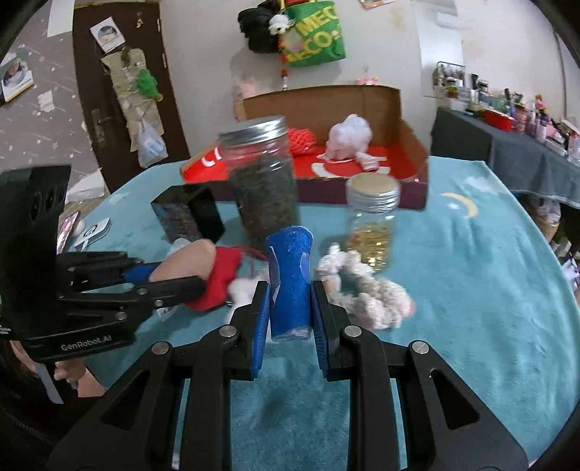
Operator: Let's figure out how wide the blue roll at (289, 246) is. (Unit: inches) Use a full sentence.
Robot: In reality, the blue roll at (289, 246) is 0.8 in wide.
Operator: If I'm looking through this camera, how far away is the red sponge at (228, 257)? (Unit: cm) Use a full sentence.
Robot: The depth of the red sponge at (228, 257) is 19.8 cm.
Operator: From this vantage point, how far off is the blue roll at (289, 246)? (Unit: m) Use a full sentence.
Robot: The distance from the camera to the blue roll at (289, 246) is 0.133 m.
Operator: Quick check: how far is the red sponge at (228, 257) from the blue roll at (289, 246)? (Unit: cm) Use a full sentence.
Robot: From the red sponge at (228, 257) to the blue roll at (289, 246) it is 8.6 cm.
